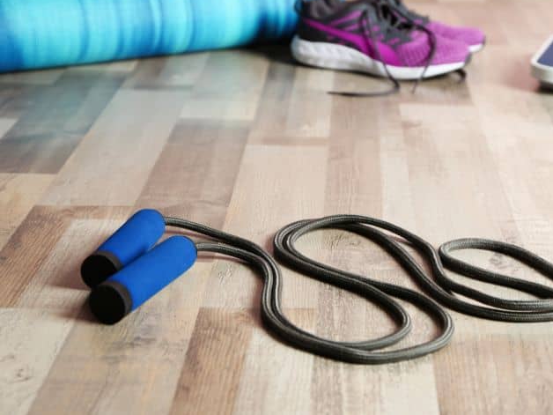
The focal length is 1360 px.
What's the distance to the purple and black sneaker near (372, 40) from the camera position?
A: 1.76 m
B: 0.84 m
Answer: A
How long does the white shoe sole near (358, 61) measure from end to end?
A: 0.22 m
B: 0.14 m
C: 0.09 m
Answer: A
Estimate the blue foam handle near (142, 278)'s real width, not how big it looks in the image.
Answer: 0.04 m
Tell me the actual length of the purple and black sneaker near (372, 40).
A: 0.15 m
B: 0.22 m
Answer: B
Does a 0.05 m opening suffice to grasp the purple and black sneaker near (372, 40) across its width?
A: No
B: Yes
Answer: A
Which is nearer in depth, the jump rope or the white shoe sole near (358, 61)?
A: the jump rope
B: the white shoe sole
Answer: A
